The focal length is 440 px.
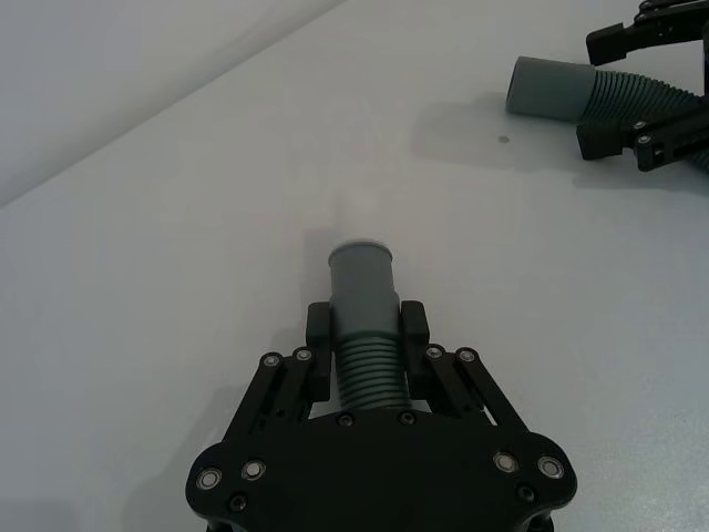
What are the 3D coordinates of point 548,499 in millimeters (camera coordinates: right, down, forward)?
(43, 51, 94)

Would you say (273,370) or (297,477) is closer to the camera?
(297,477)

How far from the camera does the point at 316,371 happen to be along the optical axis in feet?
0.482

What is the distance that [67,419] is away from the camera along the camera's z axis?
0.192 m

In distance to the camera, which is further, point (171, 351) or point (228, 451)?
point (171, 351)

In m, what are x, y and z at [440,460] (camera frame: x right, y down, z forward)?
(0.021, 0.046, 0.104)

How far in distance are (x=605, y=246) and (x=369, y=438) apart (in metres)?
0.157

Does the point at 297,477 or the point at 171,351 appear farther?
the point at 171,351

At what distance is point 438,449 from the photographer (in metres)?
0.106

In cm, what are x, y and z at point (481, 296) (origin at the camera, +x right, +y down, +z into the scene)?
(5.8, 1.3, 19.8)

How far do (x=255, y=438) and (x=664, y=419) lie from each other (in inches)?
5.88

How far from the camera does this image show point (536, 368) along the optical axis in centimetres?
17.7

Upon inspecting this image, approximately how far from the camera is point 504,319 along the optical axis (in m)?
0.191

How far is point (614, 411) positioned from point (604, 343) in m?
0.028

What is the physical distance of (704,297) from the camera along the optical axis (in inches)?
7.21

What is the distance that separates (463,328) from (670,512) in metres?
0.092

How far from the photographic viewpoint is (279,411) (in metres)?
0.130

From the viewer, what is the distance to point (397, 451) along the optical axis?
0.107 metres

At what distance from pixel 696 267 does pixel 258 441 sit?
0.653 feet

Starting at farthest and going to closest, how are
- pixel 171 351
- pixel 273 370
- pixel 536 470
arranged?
1. pixel 171 351
2. pixel 273 370
3. pixel 536 470

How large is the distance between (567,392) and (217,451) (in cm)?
13.4

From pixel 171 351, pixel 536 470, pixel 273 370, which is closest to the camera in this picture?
pixel 536 470

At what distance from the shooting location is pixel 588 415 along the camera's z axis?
164 mm
